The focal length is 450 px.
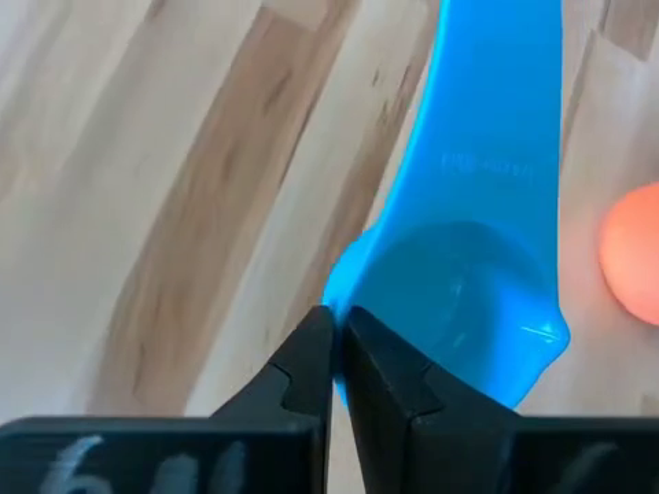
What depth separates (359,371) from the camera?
0.279ft

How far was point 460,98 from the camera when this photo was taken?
101 millimetres

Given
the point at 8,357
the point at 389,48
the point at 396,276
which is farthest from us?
the point at 389,48

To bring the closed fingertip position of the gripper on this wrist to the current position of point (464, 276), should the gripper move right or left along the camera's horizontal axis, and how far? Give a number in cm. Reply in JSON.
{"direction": "right", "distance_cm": 3.3}

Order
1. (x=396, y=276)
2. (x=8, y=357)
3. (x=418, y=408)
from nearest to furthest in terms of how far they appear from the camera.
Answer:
(x=418, y=408) → (x=396, y=276) → (x=8, y=357)

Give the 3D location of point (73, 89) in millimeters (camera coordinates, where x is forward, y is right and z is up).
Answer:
(183, -110, 67)

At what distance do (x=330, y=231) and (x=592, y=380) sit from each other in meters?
0.16

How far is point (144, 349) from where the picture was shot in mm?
179

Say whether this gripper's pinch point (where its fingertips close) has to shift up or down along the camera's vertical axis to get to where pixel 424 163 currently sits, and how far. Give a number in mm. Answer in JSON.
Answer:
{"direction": "up", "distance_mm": 39}

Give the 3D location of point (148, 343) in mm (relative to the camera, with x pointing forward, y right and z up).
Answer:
(180, -75, -40)

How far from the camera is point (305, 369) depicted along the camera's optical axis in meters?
0.07

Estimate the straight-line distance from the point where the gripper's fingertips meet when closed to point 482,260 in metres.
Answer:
0.04

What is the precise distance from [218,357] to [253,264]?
0.04 m

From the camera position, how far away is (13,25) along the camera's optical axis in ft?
0.59

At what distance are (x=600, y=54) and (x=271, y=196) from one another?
8.77 inches

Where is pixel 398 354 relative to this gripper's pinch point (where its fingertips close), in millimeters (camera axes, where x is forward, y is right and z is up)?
(-31, 9, 1)

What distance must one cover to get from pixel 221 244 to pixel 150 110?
0.222 feet

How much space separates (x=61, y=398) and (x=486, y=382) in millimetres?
157

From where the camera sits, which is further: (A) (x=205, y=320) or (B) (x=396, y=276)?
(A) (x=205, y=320)

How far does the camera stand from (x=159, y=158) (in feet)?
0.62

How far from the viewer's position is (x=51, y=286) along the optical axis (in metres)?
0.17

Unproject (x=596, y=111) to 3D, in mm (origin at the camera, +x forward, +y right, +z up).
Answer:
(270, 156, 79)

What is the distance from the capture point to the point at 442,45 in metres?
0.10

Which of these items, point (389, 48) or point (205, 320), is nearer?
point (205, 320)

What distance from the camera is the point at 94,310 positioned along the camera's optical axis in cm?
17.5

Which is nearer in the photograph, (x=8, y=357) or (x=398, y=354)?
(x=398, y=354)

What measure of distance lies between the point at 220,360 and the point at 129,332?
39 mm
